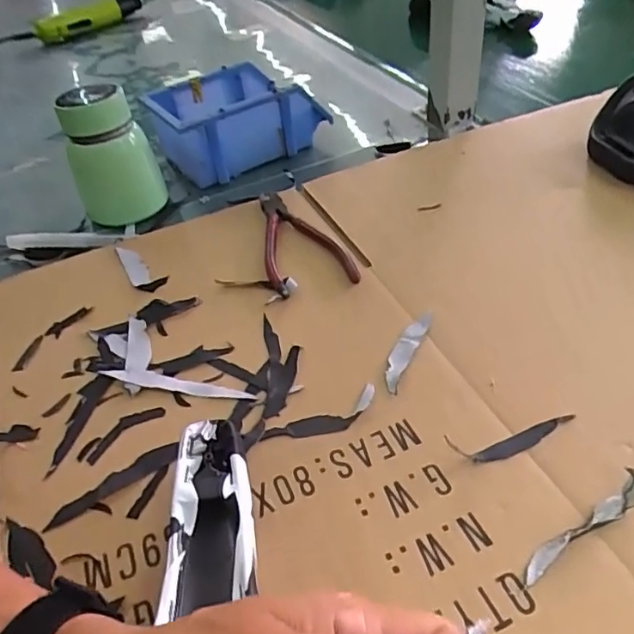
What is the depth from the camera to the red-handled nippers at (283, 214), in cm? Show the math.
Edge pixels: (280, 196), (280, 295)
Physical span across the line of sight ≈ 8.5 cm
Apparent span = 295 − 196 = 99 px
Focal length ≈ 560 px
Depth = focal length × physical span ÷ apparent span = 560 × 8.5 ÷ 99 = 48.1 cm
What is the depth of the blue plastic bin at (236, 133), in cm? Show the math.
Edge pixels: (163, 151), (307, 92)
Physical span across the line of sight ≈ 17.7 cm
Apparent span = √((307 − 163)² + (151 − 92)²) = 156 px
Depth = focal length × physical span ÷ apparent span = 560 × 17.7 ÷ 156 = 63.5 cm
